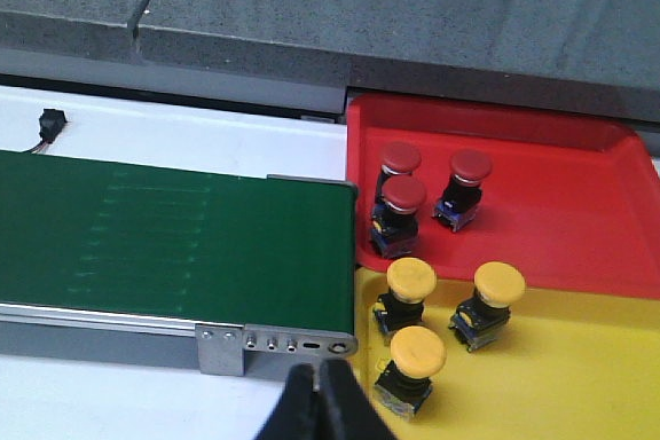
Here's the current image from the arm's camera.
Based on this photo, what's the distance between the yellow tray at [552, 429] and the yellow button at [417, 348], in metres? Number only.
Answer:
0.141
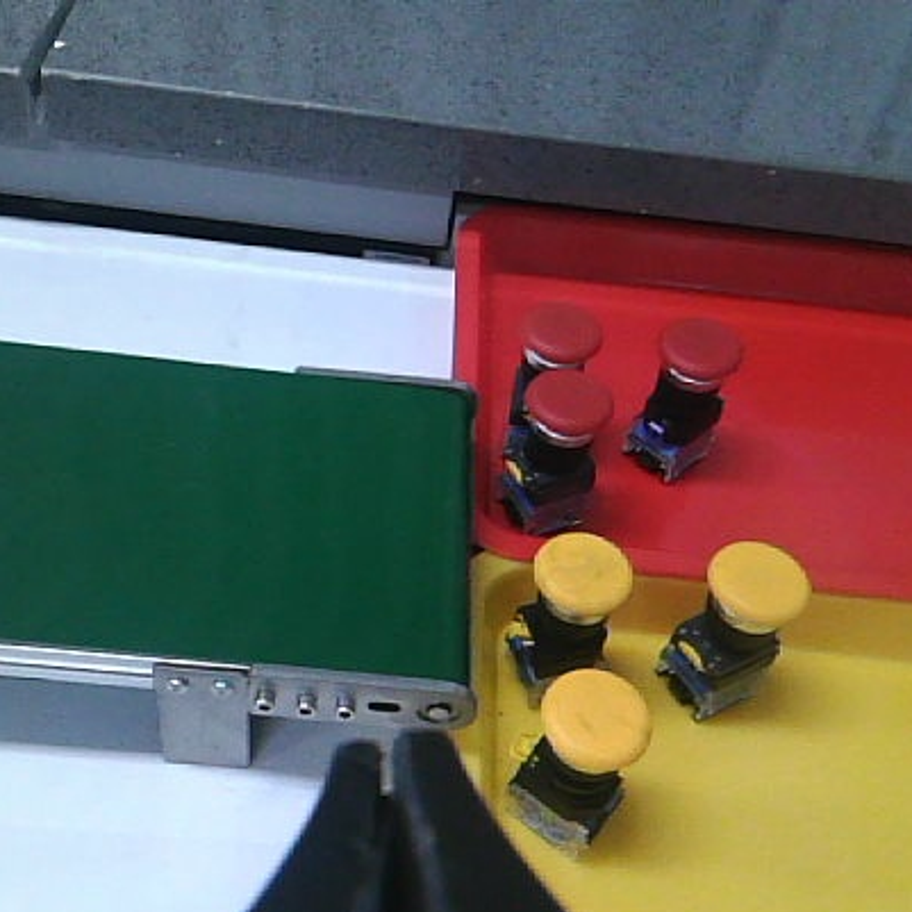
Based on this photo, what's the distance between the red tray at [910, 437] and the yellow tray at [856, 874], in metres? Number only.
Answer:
0.258
